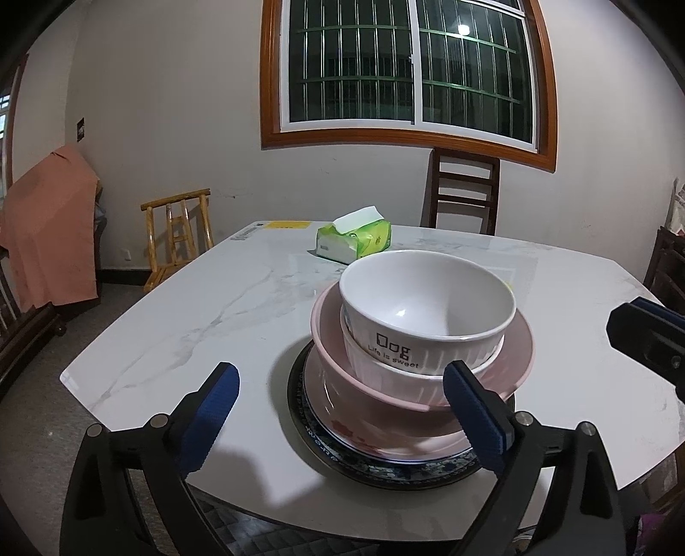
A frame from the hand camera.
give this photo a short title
stacked dishes on a marble-look table
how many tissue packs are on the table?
just one
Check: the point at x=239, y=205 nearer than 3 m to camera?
yes
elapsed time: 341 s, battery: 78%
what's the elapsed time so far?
the elapsed time is 341 s.
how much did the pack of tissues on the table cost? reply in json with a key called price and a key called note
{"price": null, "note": "can't tell the price from the photo"}
